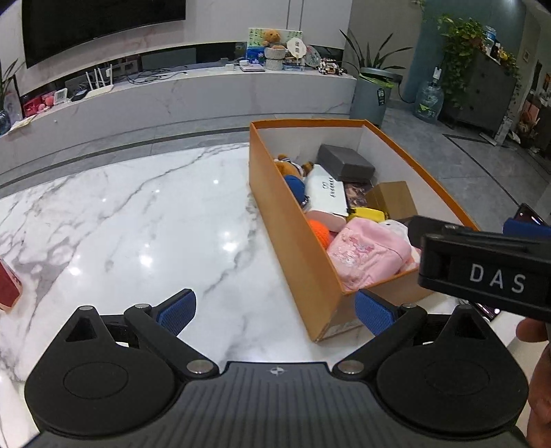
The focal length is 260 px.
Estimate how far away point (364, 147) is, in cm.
43.4
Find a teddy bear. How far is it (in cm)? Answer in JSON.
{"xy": [291, 167], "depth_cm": 34.1}
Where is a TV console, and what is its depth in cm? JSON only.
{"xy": [172, 100], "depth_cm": 134.1}
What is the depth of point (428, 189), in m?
0.312
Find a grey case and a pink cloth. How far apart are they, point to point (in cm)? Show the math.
Grey case: pixel (344, 161), depth ≈ 38.0 cm
Pink cloth: pixel (368, 255), depth ≈ 24.9 cm
Difference in the image plane ≈ 13.2 cm
Depth difference = 38.0 - 24.9 = 13.1 cm
Total distance = √(difference in the image plane² + depth difference²) = √(13.2² + 13.1²) = 18.6 cm
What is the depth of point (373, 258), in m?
0.242
